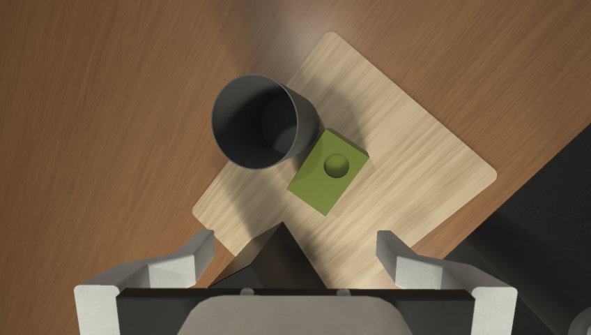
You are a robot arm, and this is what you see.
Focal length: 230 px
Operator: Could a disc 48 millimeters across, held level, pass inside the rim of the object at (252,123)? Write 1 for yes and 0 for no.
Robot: 1
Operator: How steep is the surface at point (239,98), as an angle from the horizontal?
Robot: 90 degrees.
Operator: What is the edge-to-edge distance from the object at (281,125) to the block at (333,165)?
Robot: 8 millimeters.
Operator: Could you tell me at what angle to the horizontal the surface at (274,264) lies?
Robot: 90 degrees.
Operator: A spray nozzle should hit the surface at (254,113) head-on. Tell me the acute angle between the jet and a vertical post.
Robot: 89 degrees.
